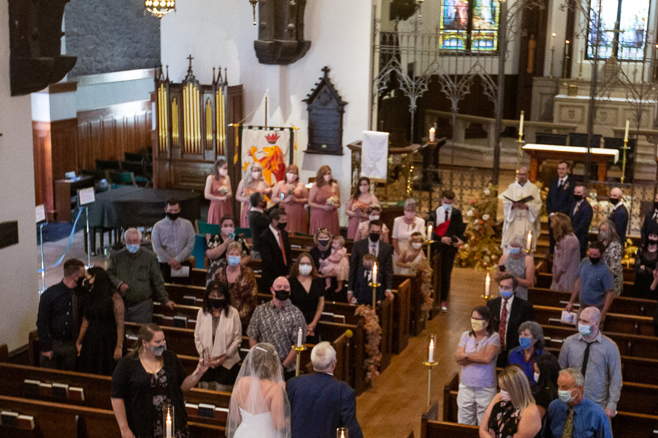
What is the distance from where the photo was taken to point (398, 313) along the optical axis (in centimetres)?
1096

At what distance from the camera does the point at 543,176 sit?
56.4 ft

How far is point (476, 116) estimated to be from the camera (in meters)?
20.9

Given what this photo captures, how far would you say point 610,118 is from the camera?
20.5m

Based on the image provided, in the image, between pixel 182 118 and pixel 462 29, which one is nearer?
pixel 182 118

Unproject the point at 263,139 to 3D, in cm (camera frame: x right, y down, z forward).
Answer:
(-97, -119, 1615)

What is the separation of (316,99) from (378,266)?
20.9 feet

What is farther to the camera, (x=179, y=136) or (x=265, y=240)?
(x=179, y=136)

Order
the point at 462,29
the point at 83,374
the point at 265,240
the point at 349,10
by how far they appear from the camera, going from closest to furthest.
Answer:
the point at 83,374
the point at 265,240
the point at 349,10
the point at 462,29

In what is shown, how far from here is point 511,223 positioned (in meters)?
11.0

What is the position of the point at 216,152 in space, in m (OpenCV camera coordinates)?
(-1.65, -0.97, 15.96)

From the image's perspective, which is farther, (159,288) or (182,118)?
(182,118)

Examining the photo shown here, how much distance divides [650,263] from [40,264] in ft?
26.0

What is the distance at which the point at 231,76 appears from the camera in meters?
16.3

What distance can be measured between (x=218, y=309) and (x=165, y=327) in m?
1.86

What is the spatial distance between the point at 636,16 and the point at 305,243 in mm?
12926

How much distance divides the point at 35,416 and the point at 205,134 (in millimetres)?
8850

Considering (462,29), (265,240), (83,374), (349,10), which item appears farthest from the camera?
(462,29)

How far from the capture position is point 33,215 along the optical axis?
10171mm

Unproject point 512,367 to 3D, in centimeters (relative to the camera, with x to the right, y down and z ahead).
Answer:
(101, 82, 576)

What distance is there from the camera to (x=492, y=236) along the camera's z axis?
1536cm

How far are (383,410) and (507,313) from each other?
1.94 meters

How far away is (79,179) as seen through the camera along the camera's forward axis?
16602 millimetres
